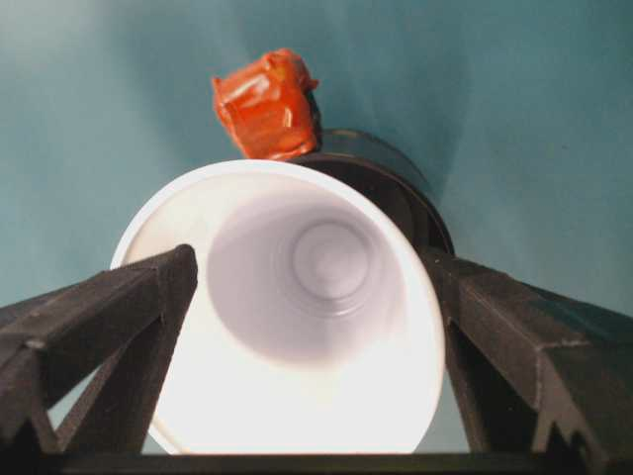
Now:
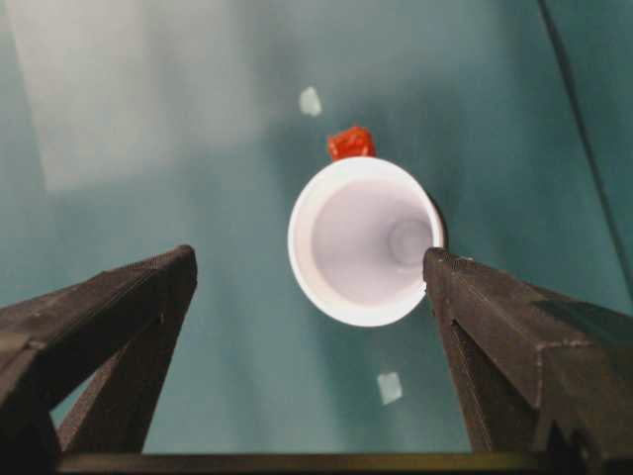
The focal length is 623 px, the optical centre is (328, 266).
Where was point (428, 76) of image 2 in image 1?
out of view
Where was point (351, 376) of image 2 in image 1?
hidden
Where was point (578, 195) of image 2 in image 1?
out of view
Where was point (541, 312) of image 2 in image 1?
on the gripper
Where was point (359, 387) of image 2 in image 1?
hidden
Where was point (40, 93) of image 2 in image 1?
out of view
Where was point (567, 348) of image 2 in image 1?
on the gripper
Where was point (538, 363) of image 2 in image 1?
on the gripper
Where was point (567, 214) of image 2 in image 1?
out of view
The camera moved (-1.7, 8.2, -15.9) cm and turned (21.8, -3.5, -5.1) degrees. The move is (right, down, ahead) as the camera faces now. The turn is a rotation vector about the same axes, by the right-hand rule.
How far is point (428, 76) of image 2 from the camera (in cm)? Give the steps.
In image 1: out of view, so can't triangulate
Depth ≈ 38.6 cm
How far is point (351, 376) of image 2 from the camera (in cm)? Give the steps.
In image 1: hidden, so can't triangulate
Depth ≈ 38.4 cm
